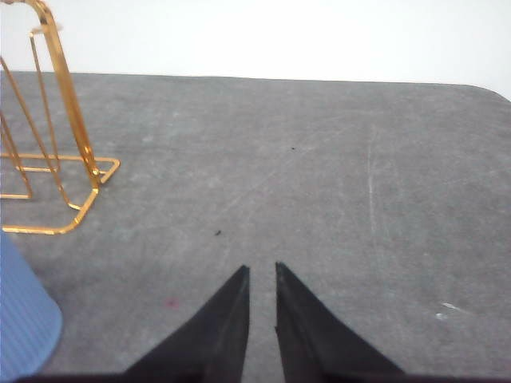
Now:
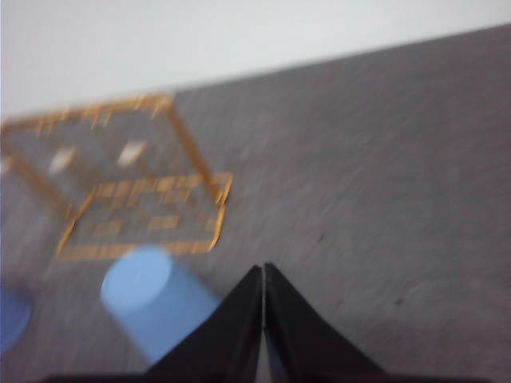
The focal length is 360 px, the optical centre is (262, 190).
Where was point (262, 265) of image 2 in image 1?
[132, 255]
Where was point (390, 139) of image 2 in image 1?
[310, 150]
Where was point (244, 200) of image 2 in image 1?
[130, 185]
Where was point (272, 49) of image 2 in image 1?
[201, 55]
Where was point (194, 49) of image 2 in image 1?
[113, 34]
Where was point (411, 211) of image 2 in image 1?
[326, 216]
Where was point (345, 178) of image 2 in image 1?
[257, 177]
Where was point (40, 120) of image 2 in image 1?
out of view
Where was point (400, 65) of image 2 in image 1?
[326, 95]
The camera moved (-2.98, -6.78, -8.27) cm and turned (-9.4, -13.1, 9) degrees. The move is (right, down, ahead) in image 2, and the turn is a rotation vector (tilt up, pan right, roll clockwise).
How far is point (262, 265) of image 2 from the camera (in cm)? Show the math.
Same point in image 1: (132, 255)
Lens distortion: small
With the camera's turn undone = (132, 255) rotated by (9.4, 13.1, -9) degrees = (227, 205)
Shift in y = 205 - 265 = -60 px
Pixels from centre = 205 - 190 = 15 px
Depth = (focal length × move down - pixels from centre × move ahead) / shift = (360 × (-6.78) - 15 × (-8.27)) / (-60) = (-2440.8 - (-124.05)) / (-60) = -2316.75 / (-60) = 38.6 cm
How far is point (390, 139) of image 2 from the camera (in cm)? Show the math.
Same point in image 1: (310, 150)
Lens distortion: small
With the camera's turn undone = (310, 150) rotated by (9.4, 13.1, -9) degrees = (389, 70)
Shift in y = 70 - 139 = -69 px
Pixels from centre = 70 - 190 = -120 px
Depth = (focal length × move down - pixels from centre × move ahead) / shift = (360 × (-6.78) - (-120) × (-8.27)) / (-69) = (-2440.8 - 992.4) / (-69) = -3433.2 / (-69) = 49.8 cm
